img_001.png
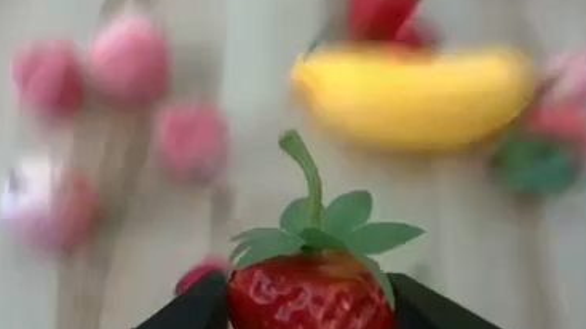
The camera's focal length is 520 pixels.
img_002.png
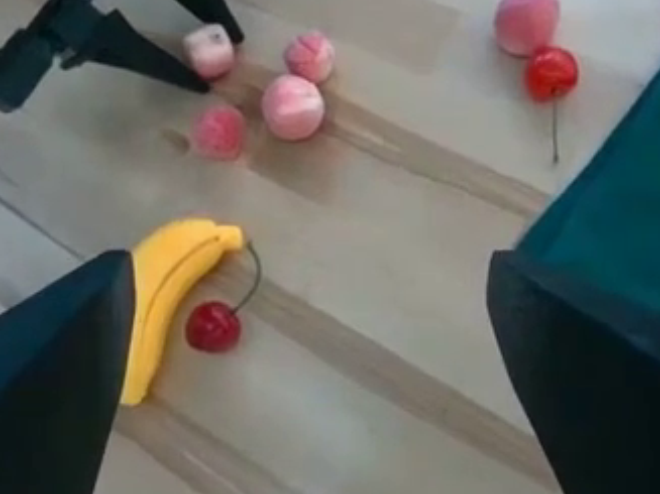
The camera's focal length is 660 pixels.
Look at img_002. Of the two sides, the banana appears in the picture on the left.
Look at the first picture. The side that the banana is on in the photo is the right.
